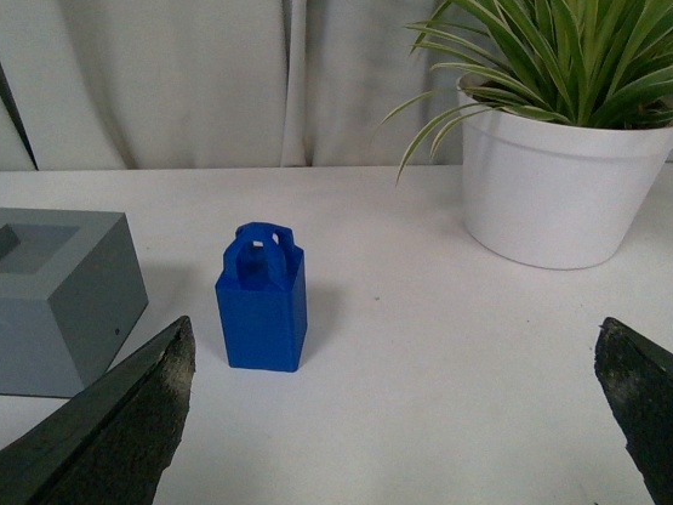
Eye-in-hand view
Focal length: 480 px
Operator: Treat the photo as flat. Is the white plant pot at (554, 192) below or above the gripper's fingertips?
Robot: In the photo, the white plant pot at (554, 192) is above the gripper's fingertips.
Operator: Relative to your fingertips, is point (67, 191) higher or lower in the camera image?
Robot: In the camera image, point (67, 191) appears higher than the fingertips.
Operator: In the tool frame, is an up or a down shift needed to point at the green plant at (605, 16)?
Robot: To aim directly at the green plant at (605, 16), the end effector must shift, in its own frame, up.
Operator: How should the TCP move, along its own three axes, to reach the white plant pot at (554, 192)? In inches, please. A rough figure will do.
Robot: It's 6 inches right, 4 inches down and 10 inches forward in the gripper's frame.
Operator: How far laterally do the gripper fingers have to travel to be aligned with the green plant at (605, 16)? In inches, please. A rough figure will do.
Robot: Roughly 7 inches right.
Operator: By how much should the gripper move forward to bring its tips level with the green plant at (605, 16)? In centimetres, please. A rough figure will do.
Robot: The green plant at (605, 16) is 28 centimetres ahead.
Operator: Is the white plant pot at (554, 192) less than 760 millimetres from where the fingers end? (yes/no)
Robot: yes
